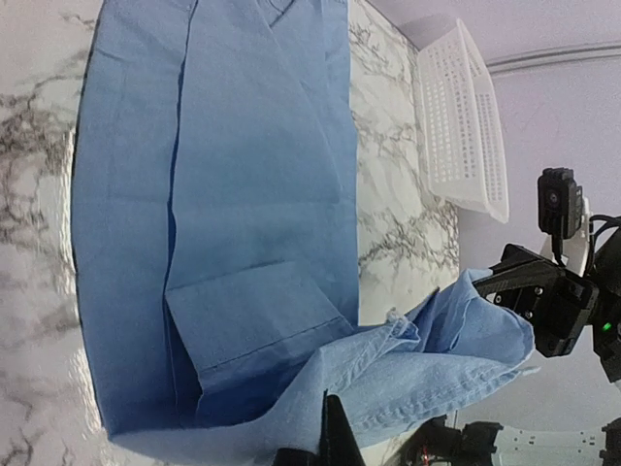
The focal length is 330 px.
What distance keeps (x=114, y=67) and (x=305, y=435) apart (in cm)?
21.2

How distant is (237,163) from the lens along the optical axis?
0.219 metres

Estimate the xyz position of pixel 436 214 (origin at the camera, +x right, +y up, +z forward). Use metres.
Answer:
(0.207, 0.044, 0.542)

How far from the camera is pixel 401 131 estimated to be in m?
0.453

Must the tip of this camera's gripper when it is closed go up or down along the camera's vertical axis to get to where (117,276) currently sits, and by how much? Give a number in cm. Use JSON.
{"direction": "up", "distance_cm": 3.2}

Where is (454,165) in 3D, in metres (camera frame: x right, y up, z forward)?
(0.212, 0.114, 0.464)

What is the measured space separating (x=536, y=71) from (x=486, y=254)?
1.460ft

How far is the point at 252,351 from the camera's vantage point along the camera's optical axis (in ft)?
0.627

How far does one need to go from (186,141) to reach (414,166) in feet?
1.237

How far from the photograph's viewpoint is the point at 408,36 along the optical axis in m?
0.543

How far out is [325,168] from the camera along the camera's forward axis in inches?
11.70

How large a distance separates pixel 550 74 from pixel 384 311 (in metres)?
0.651

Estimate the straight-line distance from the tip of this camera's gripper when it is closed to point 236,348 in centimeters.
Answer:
10.8

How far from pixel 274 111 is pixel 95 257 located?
0.562 feet

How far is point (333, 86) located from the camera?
326mm

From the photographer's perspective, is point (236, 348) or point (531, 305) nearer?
point (236, 348)

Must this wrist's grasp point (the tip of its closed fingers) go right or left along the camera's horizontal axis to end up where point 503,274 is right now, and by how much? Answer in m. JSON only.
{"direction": "right", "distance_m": 0.142}

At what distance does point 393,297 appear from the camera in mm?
417

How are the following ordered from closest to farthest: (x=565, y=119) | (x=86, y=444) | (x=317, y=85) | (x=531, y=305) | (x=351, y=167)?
(x=86, y=444)
(x=531, y=305)
(x=317, y=85)
(x=351, y=167)
(x=565, y=119)

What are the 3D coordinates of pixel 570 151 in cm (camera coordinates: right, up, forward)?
(53.5, 18.5, 53.2)

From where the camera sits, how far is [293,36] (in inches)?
10.34

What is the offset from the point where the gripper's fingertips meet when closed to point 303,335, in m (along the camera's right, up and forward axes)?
(-0.010, -0.011, 0.121)

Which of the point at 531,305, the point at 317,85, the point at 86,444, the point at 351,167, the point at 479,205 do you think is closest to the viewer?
the point at 86,444

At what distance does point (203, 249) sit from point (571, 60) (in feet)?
2.637

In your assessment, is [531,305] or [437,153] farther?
[437,153]

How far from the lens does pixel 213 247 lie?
0.207m
